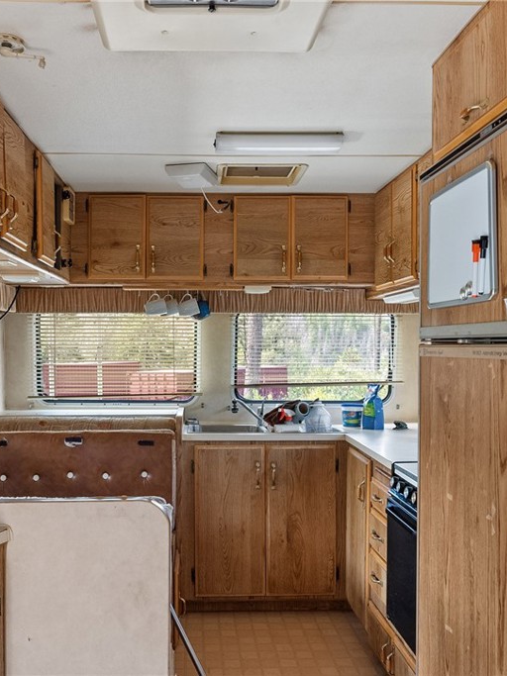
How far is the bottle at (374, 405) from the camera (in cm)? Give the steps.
Opposite edges: (373, 385), (372, 430)
True size: about 21.6 cm
Size in the image = sqrt((373 - 372)^2 + (430 - 385)^2) = 45 px
Focal length: about 680 px
Depth = focal length * true size / size in the image = 680 * 21.6 / 45 = 326.4 cm
